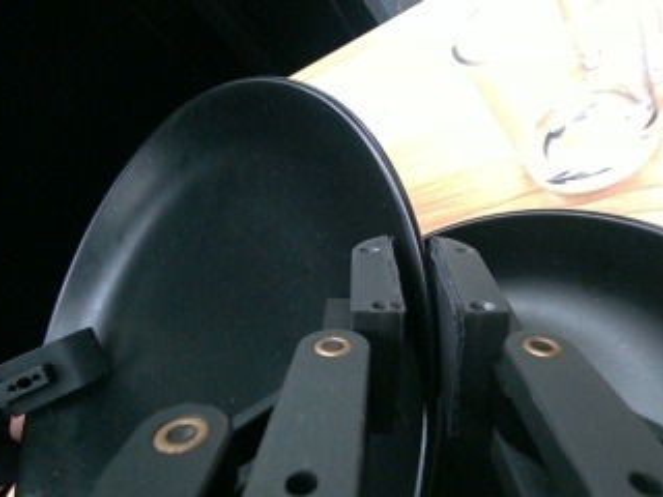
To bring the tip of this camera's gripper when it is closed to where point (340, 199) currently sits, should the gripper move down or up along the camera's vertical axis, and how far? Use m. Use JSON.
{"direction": "up", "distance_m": 0.025}

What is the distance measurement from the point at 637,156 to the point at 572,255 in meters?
0.071

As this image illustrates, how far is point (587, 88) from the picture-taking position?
164mm

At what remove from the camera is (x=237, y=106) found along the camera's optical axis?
19.6cm

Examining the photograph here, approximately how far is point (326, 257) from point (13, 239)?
1.075 meters

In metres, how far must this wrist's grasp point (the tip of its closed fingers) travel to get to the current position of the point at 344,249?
0.043

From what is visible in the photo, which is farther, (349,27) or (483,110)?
(349,27)

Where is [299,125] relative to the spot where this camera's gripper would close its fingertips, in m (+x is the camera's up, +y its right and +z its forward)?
(0.056, -0.031, 0.065)

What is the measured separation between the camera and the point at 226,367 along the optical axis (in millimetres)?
175

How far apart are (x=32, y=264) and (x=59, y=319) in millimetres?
949

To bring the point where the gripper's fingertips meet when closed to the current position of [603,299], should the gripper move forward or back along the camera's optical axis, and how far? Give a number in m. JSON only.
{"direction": "forward", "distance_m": 0.040}

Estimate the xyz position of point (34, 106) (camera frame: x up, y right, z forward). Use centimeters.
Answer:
(32.0, -66.6, 107.2)

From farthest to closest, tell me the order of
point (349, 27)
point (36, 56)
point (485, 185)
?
point (349, 27) > point (36, 56) > point (485, 185)

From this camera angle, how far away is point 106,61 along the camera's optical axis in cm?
121.0

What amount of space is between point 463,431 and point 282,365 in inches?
3.53

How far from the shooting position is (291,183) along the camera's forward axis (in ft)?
0.596

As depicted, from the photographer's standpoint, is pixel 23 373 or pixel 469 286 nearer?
pixel 469 286

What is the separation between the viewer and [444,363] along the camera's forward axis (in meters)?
0.084

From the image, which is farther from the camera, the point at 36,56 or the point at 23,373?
the point at 36,56

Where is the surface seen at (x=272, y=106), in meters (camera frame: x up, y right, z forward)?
(0.057, -0.023, 0.183)

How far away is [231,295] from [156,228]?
6.5 centimetres

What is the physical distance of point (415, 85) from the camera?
38.4 centimetres

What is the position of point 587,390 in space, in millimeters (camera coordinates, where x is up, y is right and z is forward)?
(-19, 34, 57)

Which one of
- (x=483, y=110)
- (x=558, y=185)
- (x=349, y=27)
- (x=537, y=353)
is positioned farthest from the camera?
(x=349, y=27)

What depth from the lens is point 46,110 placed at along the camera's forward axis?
1086 mm

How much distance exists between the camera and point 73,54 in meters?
1.152

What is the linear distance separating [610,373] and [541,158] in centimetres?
10.3
